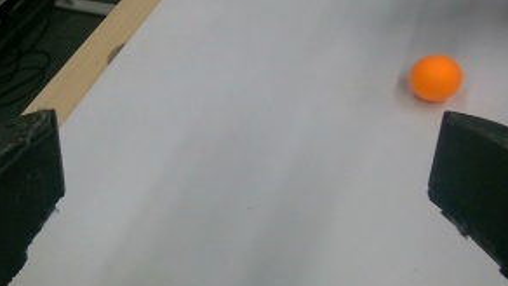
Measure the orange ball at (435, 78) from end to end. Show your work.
Actual size ≈ 3.8 cm
Opposite edges: (435, 56), (435, 102)
Size in pixels = 102 - 56 = 46 px
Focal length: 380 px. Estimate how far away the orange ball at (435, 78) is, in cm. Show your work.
Distance from the camera = focal length · actual size / size in pixels = 380 · 3.8 / 46 = 31.4 cm
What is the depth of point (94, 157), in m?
0.40
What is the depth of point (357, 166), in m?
0.32
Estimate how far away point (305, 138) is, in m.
0.35
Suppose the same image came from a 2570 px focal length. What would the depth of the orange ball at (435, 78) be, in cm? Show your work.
Distance from the camera = focal length · actual size / size in pixels = 2570 · 3.8 / 46 = 212.3 cm
